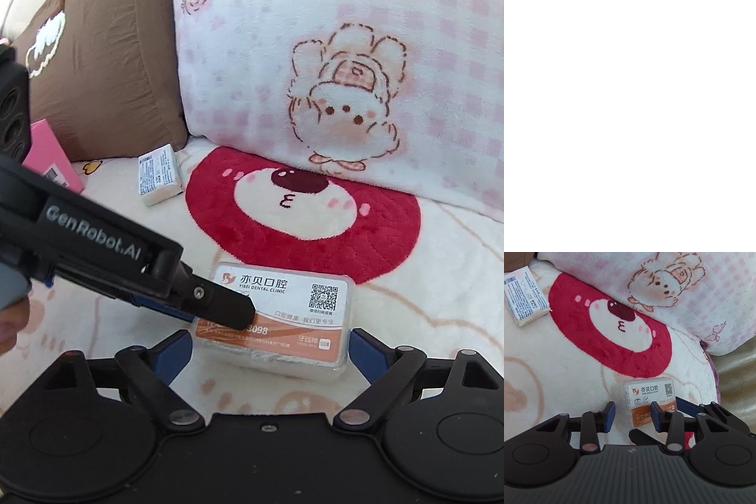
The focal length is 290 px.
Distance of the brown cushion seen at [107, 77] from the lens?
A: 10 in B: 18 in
A
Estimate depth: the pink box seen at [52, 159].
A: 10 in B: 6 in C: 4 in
A
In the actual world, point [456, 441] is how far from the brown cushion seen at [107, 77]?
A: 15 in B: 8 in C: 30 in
A
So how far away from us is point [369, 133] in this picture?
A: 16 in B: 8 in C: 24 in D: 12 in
B
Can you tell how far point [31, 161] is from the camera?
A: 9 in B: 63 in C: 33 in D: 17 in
A
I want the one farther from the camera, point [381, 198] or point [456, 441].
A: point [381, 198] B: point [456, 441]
A
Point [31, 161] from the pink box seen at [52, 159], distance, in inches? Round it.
1 in
